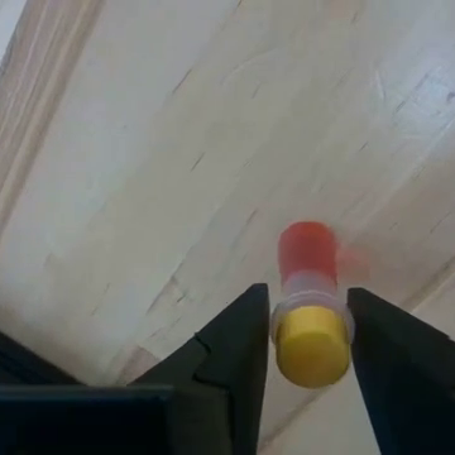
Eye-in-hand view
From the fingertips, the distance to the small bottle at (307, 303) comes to 0.8 inches.
